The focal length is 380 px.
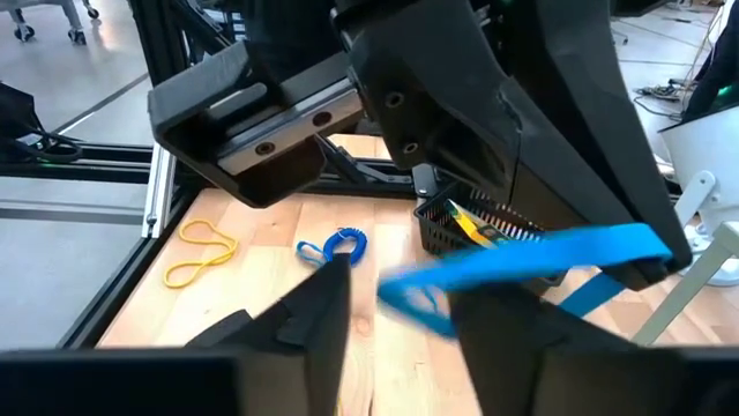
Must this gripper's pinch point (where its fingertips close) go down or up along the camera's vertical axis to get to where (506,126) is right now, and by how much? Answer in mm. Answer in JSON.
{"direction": "up", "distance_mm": 37}

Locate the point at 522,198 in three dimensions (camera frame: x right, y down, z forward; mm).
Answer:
(39, -2, 95)

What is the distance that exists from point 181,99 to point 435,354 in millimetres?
299

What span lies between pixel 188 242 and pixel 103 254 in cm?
144.2

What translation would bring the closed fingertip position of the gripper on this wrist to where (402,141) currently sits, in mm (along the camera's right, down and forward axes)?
(0, -39, 9)

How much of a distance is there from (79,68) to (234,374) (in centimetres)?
438.6

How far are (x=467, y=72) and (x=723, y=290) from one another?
49.8 centimetres

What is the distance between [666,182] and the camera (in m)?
0.542

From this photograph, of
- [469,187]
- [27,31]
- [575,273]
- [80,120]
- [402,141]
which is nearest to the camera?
[402,141]

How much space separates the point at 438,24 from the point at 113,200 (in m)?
2.189

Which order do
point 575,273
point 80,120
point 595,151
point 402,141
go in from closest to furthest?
1. point 595,151
2. point 402,141
3. point 575,273
4. point 80,120

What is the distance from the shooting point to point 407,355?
32.3 cm

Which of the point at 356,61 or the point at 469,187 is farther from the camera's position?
the point at 469,187

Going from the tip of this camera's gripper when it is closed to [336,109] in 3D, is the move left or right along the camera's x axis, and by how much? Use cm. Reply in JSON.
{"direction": "left", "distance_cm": 2.0}

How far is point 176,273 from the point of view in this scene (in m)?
0.384

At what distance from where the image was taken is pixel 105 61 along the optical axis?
353.6cm

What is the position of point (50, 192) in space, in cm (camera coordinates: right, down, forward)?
(-161.5, -7.1, 188.8)

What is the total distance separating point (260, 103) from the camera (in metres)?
0.114

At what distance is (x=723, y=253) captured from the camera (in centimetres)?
24.6

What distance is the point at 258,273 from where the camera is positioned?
1.278 feet

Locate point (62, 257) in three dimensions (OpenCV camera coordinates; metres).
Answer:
(-1.249, 0.208, 1.520)

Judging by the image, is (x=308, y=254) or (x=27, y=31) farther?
(x=27, y=31)

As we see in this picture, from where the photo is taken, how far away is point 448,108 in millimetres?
89

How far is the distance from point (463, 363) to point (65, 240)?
6.182 ft

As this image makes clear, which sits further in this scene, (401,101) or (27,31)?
(27,31)

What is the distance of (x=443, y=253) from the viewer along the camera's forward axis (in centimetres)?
40.9

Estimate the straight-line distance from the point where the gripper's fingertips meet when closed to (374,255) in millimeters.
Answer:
313
